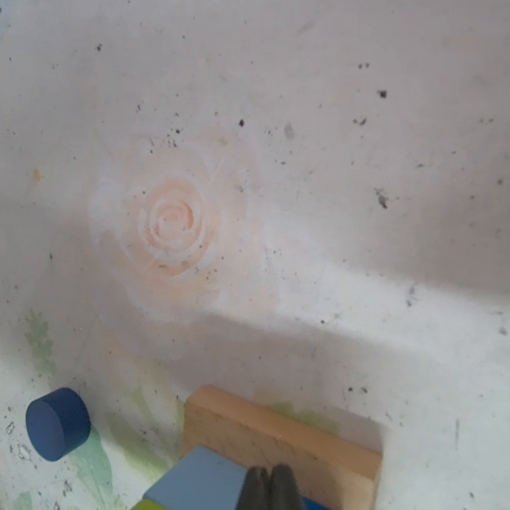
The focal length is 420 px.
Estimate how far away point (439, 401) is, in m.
0.135
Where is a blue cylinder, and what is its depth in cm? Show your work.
Location: (58, 413)
Opposite edges: (29, 438), (87, 409)
Size in the image = √((87 - 29)² + (438 - 409)²) = 65 px
Actual size ≈ 3.1 cm
Depth = focal length × actual size / size in the image = 420 × 3.1 / 65 = 20.0 cm
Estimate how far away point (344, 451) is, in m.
0.145
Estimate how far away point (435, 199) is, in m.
0.128
